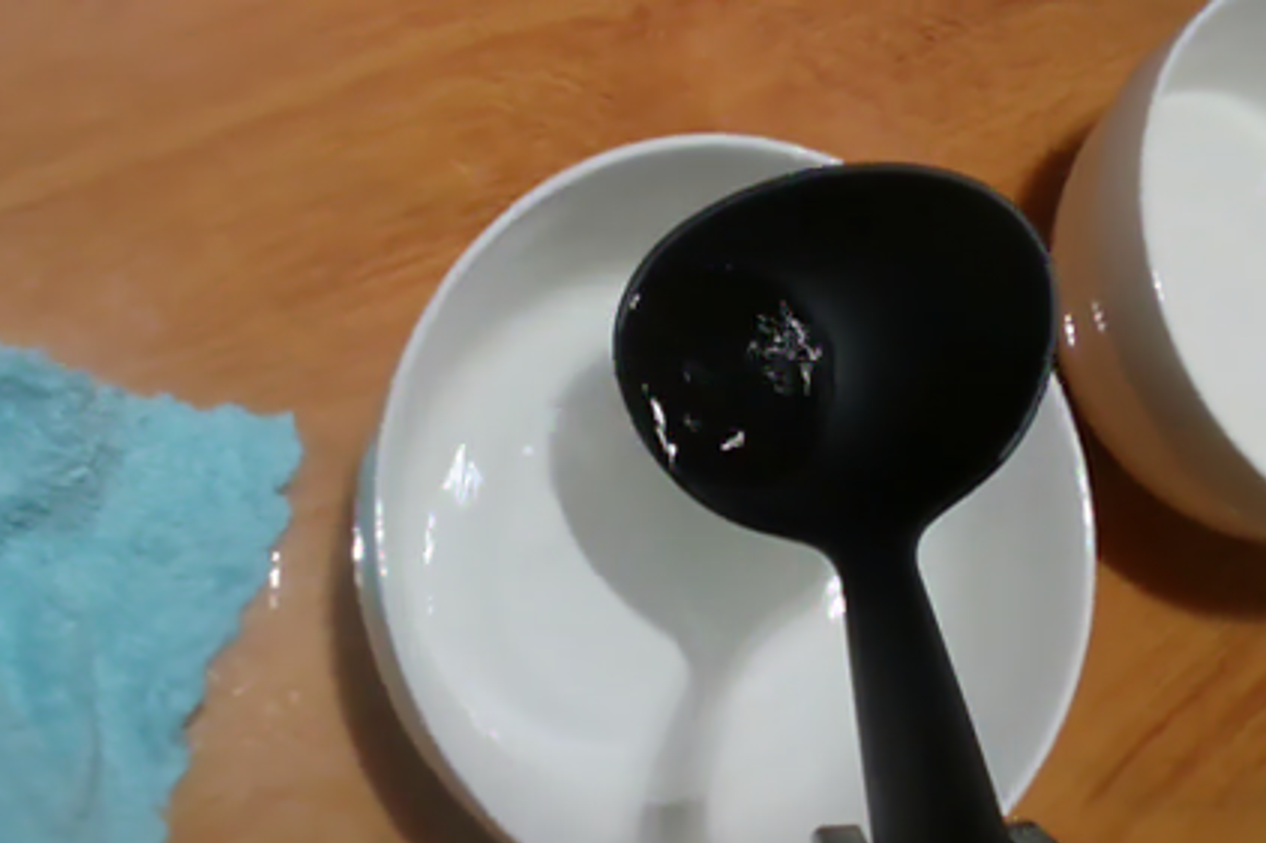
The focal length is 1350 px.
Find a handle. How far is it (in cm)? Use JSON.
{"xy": [940, 841], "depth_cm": 15.3}
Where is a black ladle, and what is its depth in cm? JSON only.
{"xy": [835, 316], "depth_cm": 24.5}
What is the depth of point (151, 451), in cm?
33.2
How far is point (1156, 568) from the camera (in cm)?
46.1
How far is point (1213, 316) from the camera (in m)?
0.47
